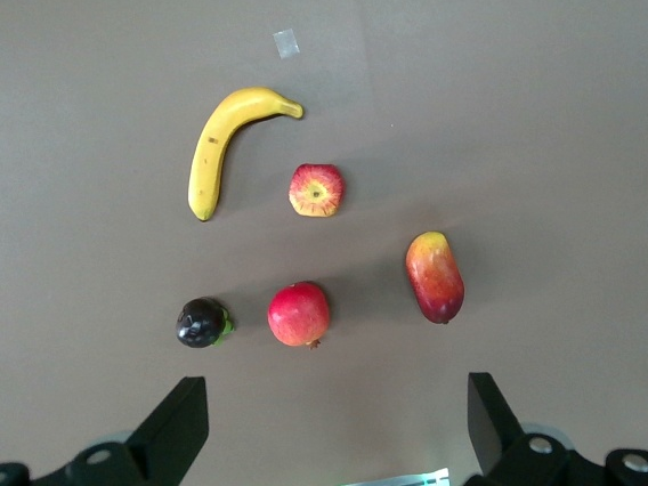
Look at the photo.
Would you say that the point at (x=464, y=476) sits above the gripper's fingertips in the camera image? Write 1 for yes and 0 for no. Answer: 0
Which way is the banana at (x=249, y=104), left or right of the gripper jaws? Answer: left
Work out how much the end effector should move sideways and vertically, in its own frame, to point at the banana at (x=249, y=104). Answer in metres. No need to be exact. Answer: 0.13 to the left, 0.16 up
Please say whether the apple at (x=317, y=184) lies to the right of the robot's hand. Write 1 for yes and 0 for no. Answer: 0
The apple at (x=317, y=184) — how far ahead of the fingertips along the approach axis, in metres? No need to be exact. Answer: 0.35
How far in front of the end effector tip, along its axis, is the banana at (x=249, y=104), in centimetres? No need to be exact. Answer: 37
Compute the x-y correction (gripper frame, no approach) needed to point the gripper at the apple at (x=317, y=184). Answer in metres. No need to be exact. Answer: 0.05 to the left, 0.07 up
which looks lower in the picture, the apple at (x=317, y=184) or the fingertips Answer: the fingertips
